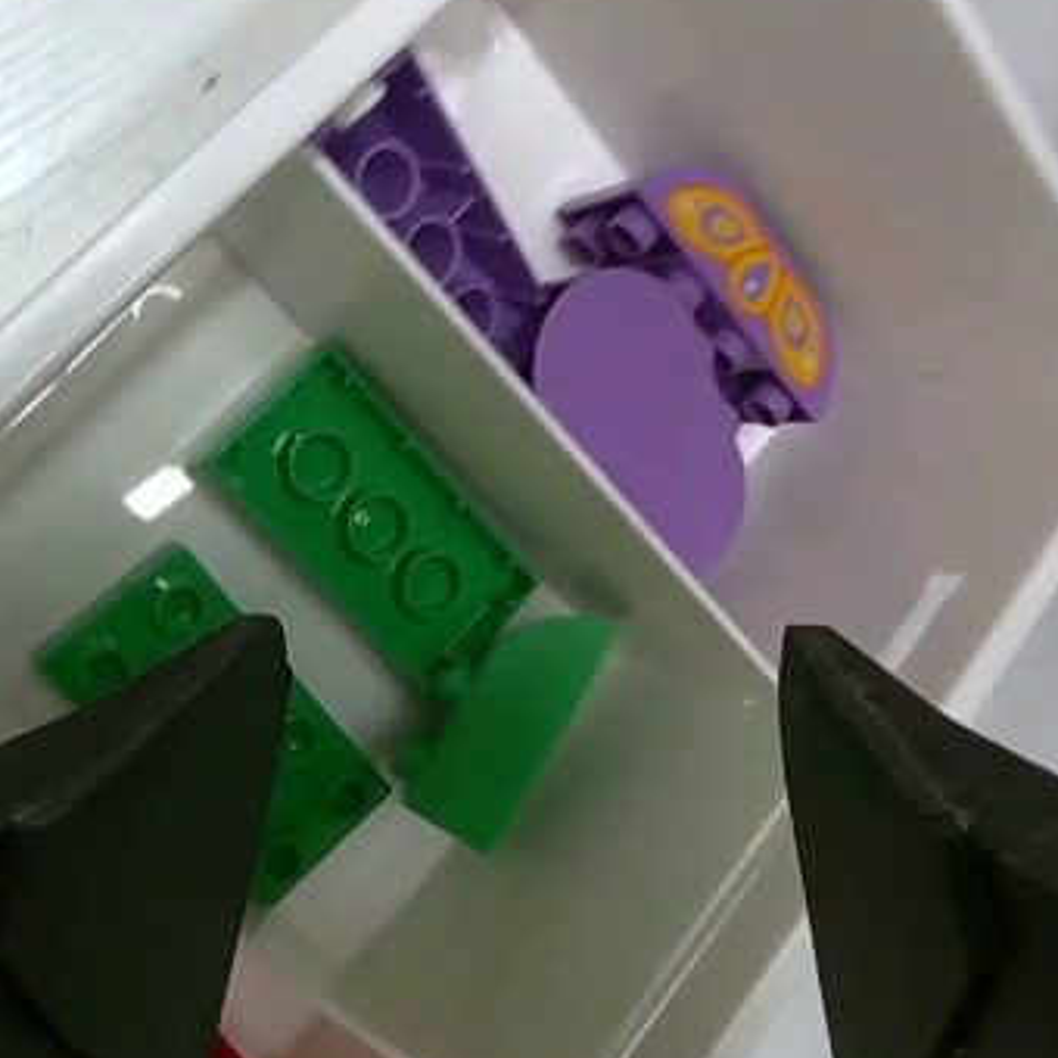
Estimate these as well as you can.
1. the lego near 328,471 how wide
It's about 31 millimetres across.
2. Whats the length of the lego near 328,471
Probably 61 millimetres.
